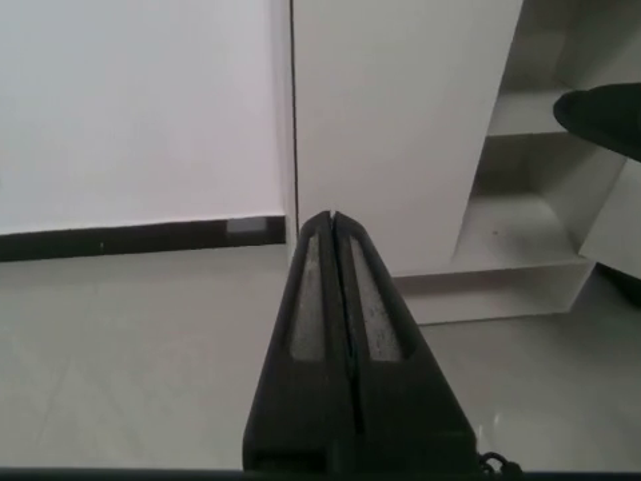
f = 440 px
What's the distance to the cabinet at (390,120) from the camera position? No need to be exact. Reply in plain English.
Around 0.43 metres.
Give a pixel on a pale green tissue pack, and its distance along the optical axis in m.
I can't tell, because I don't see any pale green tissue pack.
